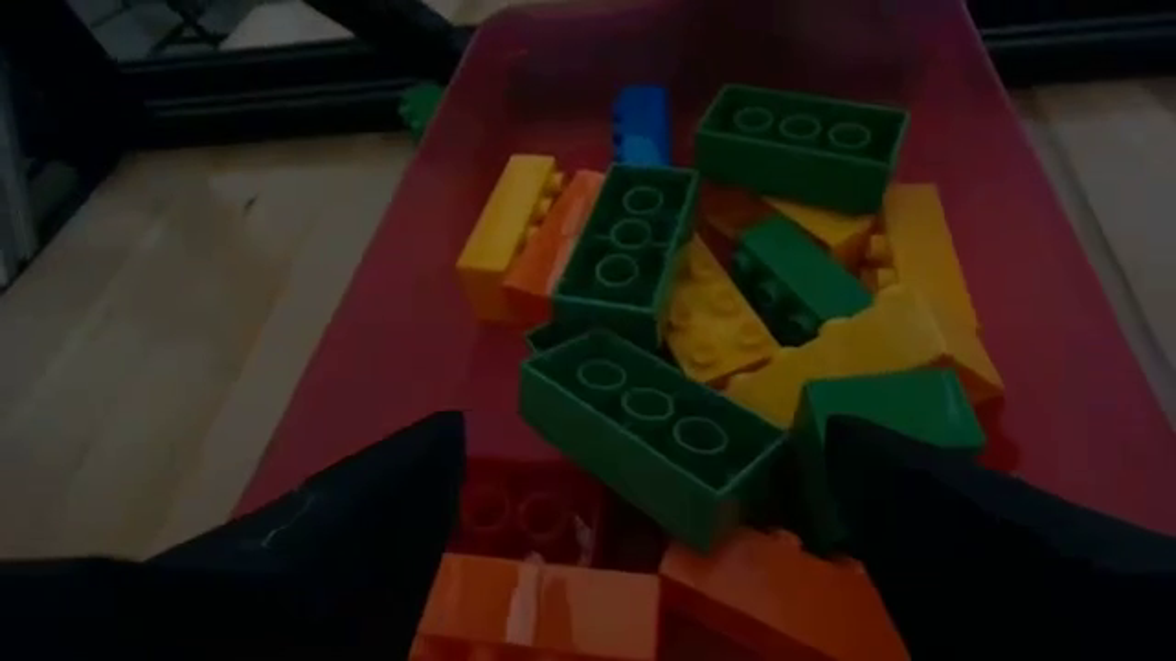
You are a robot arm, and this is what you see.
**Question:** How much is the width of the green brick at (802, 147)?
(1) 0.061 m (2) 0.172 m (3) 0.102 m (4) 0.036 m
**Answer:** 4

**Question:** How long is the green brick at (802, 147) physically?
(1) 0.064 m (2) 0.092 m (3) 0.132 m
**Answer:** 1

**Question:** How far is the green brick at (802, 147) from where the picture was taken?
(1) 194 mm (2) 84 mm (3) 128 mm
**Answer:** 1

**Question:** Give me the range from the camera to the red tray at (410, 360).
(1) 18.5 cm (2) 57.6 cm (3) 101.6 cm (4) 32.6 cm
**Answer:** 1

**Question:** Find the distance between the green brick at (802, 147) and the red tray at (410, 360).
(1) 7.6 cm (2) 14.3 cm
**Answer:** 2

